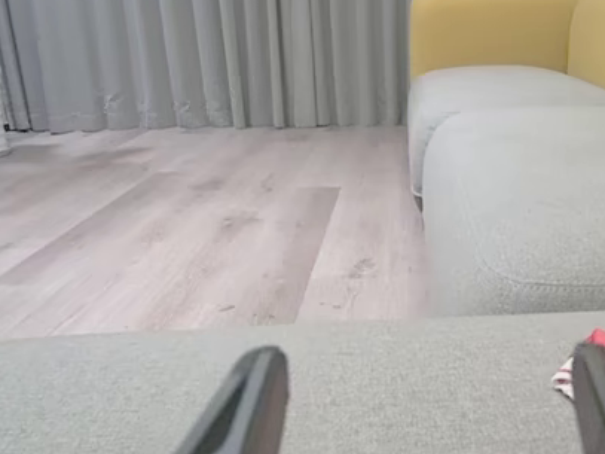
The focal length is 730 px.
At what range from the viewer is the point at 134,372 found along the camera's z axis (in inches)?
17.06

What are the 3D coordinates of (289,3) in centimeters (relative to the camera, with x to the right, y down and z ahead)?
(-4.8, -105.5, 364.8)

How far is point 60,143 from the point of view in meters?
3.580

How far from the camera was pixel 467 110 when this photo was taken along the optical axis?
64.49 inches

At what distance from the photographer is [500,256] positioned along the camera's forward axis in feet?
2.290

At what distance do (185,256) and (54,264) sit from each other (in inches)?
11.87

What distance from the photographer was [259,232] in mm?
1984

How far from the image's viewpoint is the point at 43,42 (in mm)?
3838

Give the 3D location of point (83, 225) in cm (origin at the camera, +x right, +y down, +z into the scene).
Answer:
(-60.1, 0.2, 217.1)

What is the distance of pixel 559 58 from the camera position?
267.9 centimetres

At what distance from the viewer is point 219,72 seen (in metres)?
3.775

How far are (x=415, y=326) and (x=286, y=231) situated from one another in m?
1.533

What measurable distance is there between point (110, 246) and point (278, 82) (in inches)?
77.98

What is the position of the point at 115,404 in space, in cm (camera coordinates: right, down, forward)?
(-9.7, 9.3, 39.2)

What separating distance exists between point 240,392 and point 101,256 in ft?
6.076

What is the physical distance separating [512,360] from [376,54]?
3399 mm

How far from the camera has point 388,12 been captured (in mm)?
3592

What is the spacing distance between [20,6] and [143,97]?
2.237 ft
